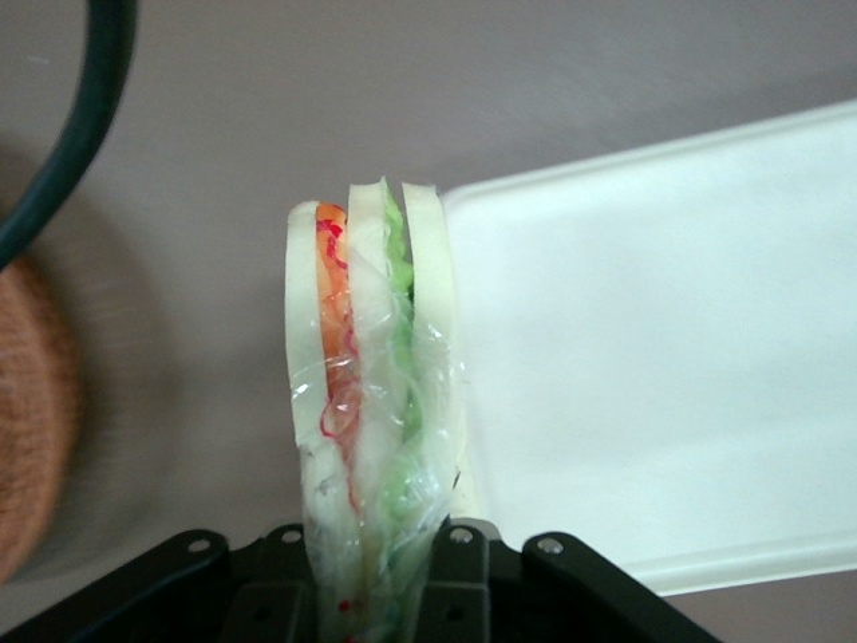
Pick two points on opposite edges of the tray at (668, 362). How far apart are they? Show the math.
Physical size ~ 27.3 cm
Opposite edges: (649, 147), (698, 591)
Size in pixels = sqrt((698 - 649)**2 + (591 - 147)**2) = 447 px
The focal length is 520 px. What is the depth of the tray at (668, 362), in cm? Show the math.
Depth = focal length * physical size / size in pixels = 520 * 27.3 / 447 = 31.8 cm
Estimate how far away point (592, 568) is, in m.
0.10
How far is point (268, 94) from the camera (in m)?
0.29
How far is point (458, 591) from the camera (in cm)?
9.1
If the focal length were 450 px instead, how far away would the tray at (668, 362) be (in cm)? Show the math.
Depth = focal length * physical size / size in pixels = 450 * 27.3 / 447 = 27.5 cm
